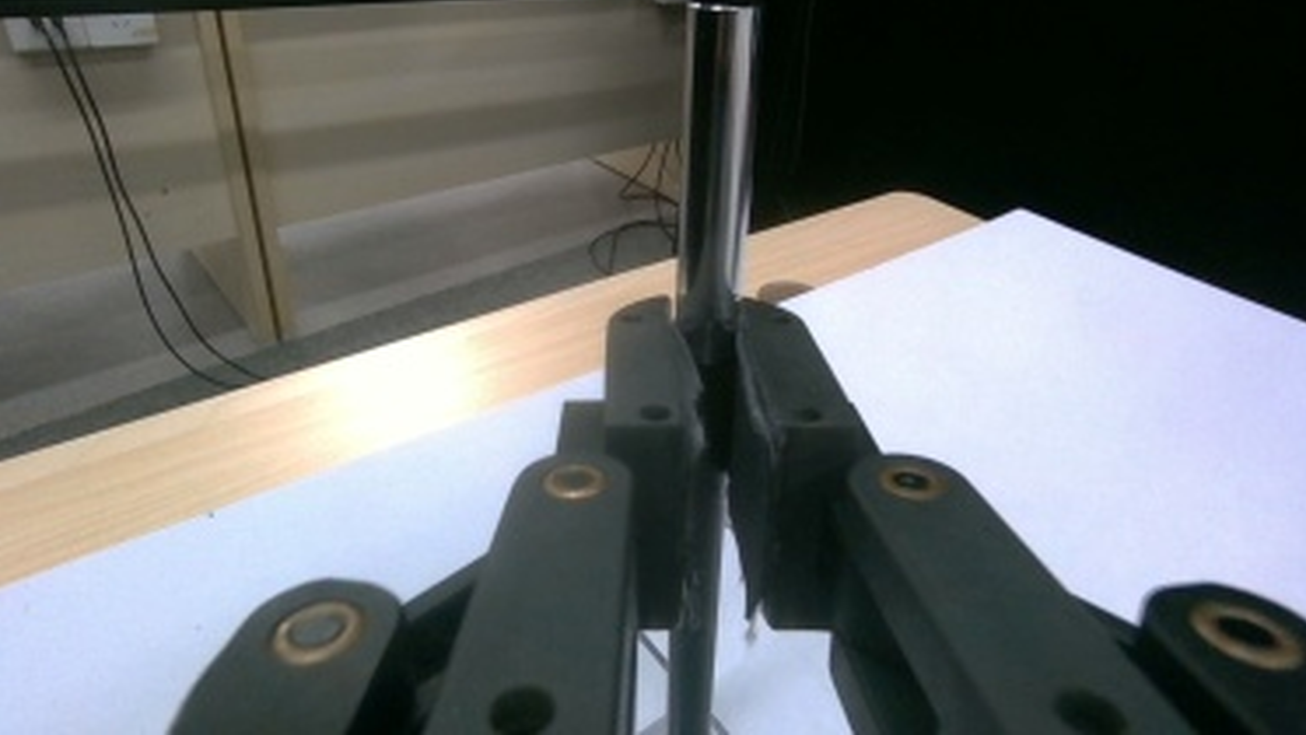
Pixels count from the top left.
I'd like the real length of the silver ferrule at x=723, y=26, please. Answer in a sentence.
It measures roughly 42 mm.
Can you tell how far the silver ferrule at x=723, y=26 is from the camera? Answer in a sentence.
The depth is 84 mm.
